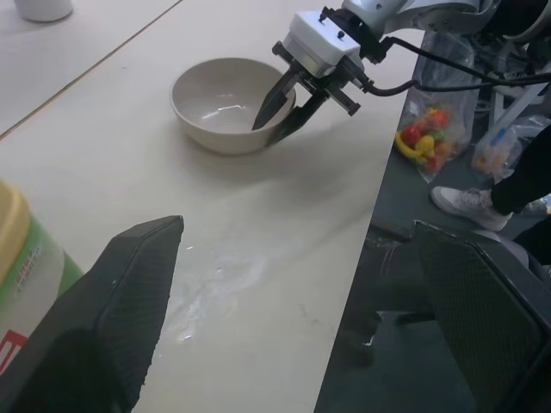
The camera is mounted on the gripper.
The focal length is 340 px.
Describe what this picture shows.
A robot gripper is holding the rim of an off-white bowl on a pale tabletop, seen from another gripper whose dark fingers frame the view.

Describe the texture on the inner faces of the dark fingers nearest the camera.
Finely ridged

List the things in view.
There is a bowl, a robot gripper with cables, a pale table, part of a green and white container with a yellowish top, clear plastic bags with colourful items, a person's shoe, and dark gripper fingers in the foreground.

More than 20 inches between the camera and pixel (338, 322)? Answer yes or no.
no

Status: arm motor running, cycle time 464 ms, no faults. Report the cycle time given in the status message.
The cycle time is 464 ms.

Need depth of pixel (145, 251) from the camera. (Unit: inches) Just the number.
2.9

